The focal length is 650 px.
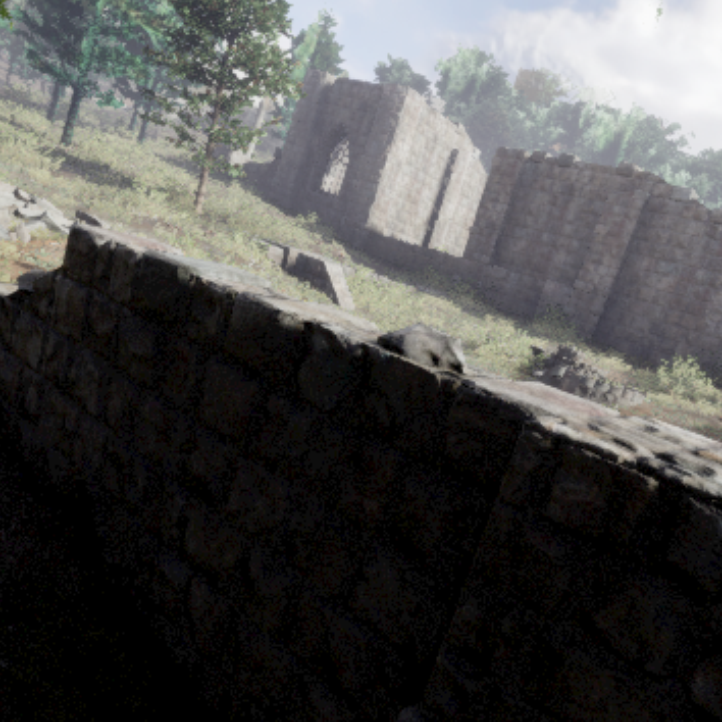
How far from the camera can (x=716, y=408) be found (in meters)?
16.0

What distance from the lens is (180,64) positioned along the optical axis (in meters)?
19.7

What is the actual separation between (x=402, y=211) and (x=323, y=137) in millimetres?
4857

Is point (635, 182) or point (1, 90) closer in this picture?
point (635, 182)

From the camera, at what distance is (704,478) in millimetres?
2176

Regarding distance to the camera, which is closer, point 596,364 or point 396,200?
point 596,364

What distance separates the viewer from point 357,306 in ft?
60.4

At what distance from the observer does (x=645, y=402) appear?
16.4 metres

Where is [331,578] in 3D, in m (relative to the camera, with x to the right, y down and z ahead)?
(-0.16, 1.21, 3.54)

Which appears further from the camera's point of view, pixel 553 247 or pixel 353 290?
pixel 553 247

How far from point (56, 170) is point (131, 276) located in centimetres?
1767

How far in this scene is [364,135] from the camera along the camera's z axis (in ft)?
97.2

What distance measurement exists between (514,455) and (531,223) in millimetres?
23881

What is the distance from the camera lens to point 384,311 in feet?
59.0

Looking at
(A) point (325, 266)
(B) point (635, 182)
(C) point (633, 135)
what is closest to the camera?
(A) point (325, 266)

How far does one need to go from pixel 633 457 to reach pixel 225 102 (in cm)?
2039

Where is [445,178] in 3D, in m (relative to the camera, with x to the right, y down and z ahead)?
(4.14, -8.74, 32.55)

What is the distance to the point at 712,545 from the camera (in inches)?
79.3

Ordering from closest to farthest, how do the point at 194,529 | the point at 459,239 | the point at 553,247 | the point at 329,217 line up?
the point at 194,529 → the point at 553,247 → the point at 329,217 → the point at 459,239

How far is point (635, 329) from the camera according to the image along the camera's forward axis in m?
22.1

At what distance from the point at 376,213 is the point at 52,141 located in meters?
13.3

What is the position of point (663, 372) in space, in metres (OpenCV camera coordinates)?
(8.97, 0.36, 19.08)

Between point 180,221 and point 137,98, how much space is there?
24.2 meters
